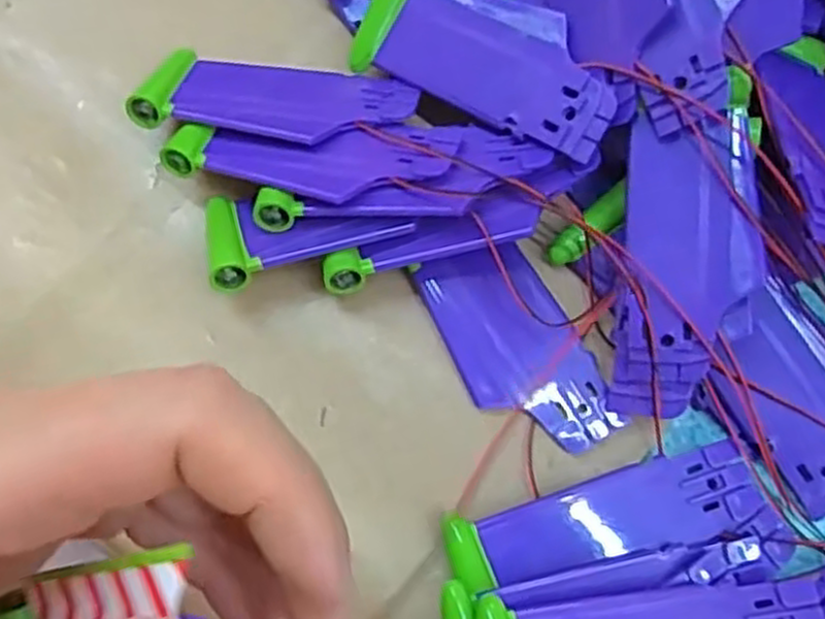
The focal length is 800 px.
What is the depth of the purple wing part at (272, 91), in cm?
25.9
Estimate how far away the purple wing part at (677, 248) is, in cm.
23.3
